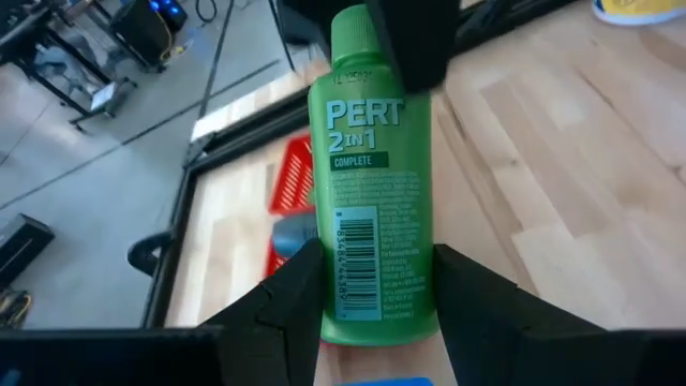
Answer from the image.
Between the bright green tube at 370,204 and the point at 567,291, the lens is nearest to the bright green tube at 370,204.
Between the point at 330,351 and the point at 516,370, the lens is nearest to the point at 516,370.
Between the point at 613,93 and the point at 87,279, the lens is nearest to the point at 613,93.
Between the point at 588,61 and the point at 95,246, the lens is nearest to the point at 588,61.
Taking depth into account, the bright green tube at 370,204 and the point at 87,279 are one hundred four inches apart.
